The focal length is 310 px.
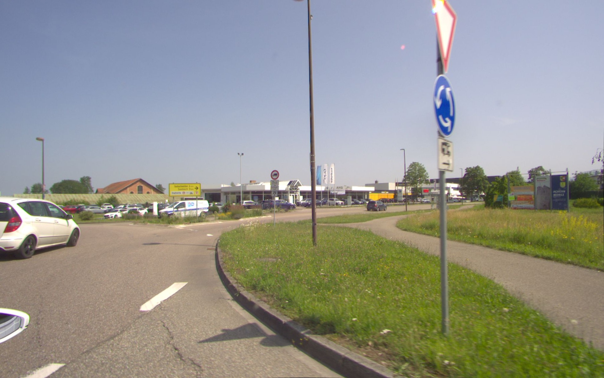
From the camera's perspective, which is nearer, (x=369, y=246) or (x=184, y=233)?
(x=369, y=246)

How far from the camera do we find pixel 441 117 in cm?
303

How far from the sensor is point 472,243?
10992 millimetres

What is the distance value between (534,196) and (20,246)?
4300cm

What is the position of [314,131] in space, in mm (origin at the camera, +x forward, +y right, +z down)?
(10219, 406, -2000)

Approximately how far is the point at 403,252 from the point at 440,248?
6.69ft

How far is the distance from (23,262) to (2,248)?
568mm

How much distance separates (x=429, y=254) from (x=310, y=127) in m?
5.14

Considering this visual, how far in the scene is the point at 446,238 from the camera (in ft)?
41.1

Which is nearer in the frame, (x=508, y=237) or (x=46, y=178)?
(x=508, y=237)

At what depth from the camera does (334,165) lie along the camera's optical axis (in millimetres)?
58602

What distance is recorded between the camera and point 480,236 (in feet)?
38.0

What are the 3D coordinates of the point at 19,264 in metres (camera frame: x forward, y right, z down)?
(7.12, -6.52, 1.55)

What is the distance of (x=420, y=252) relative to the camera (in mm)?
8956

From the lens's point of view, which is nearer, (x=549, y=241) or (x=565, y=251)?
(x=565, y=251)

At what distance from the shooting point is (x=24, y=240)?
8000 mm

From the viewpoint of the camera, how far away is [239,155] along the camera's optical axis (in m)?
52.1

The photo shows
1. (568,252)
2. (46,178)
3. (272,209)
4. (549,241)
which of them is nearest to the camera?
(568,252)

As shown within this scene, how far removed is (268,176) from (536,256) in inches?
551

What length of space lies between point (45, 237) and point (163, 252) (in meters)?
3.28

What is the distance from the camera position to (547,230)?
1023cm

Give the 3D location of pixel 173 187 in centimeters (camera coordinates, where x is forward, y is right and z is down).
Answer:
(2405, -1002, -56)

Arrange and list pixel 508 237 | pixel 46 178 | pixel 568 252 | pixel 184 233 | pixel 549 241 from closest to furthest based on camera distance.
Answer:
pixel 568 252 < pixel 549 241 < pixel 508 237 < pixel 184 233 < pixel 46 178
